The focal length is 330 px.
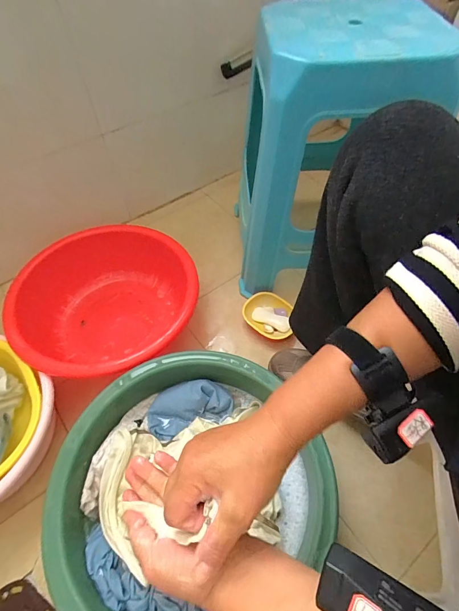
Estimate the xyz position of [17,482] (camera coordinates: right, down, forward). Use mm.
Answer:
(-310, 259, 484)

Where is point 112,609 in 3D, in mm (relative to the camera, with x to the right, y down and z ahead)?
(-139, 361, 392)

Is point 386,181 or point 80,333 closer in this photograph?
point 386,181

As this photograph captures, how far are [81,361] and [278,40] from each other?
66.4cm

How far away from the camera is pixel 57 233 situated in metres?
0.876

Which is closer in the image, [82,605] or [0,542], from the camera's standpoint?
[82,605]

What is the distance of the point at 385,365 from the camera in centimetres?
25.2

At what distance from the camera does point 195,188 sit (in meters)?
1.055

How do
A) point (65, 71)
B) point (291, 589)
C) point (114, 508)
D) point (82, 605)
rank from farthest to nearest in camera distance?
point (65, 71) > point (114, 508) > point (82, 605) > point (291, 589)

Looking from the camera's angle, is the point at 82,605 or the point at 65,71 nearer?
the point at 82,605

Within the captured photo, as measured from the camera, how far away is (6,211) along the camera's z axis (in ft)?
2.522

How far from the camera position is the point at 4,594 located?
1.607 ft

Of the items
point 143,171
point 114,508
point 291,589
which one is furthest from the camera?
point 143,171

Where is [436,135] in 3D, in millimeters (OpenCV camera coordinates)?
(193, -159, 307)

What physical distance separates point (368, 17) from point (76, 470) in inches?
32.06

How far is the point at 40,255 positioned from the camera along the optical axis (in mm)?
718

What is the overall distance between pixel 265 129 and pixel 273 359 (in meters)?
0.418

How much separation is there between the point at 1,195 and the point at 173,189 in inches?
17.58

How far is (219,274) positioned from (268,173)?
325mm

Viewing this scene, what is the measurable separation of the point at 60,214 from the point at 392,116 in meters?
0.802

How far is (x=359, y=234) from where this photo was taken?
340mm

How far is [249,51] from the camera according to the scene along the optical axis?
2.561ft

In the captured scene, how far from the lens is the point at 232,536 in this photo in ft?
0.764
